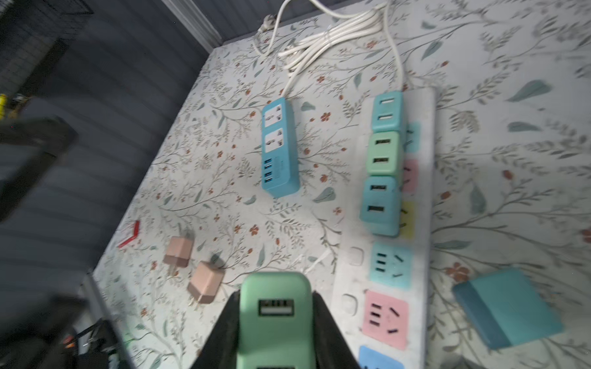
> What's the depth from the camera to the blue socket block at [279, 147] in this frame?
Its depth is about 33.5 centimeters.
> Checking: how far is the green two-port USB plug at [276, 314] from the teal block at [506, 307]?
It's about 18.7 centimeters.
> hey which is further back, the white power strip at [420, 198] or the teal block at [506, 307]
The more distant is the white power strip.
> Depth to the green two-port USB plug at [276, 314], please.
Depth: 7.7 centimeters.
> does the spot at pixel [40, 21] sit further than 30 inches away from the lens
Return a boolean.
False
